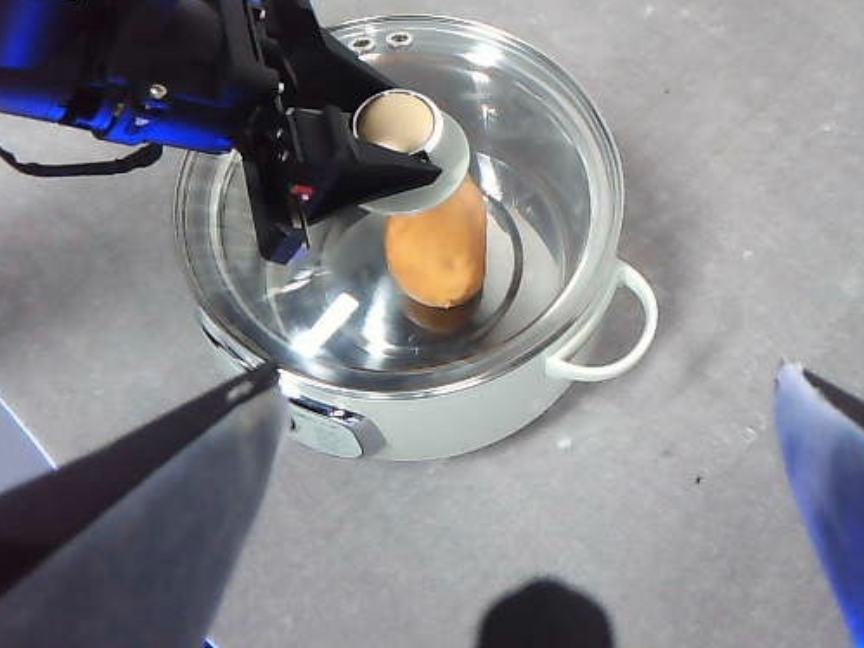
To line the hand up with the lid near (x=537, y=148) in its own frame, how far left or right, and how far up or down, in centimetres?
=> right 0.4 centimeters, then down 5.7 centimeters
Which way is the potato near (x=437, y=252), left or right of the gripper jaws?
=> left
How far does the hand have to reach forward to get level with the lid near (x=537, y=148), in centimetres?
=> 36.0 centimeters
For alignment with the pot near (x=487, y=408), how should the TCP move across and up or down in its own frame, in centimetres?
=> left 2.3 centimeters, then down 16.2 centimeters
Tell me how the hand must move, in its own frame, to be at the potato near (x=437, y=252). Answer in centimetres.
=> left 5.4 centimeters, then down 10.1 centimeters, then forward 29.6 centimeters
